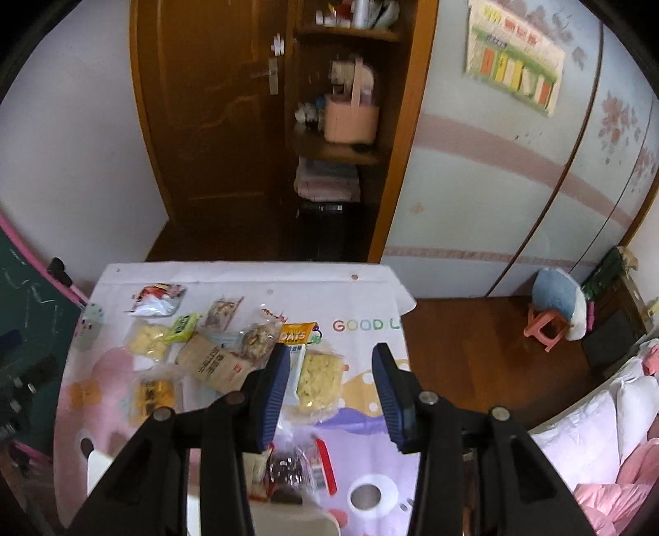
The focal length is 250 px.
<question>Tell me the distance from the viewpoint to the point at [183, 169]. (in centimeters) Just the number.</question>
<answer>122.4</answer>
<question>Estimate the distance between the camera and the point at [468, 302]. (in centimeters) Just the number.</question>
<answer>129.2</answer>
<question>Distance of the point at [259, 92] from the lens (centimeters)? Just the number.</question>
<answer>94.3</answer>
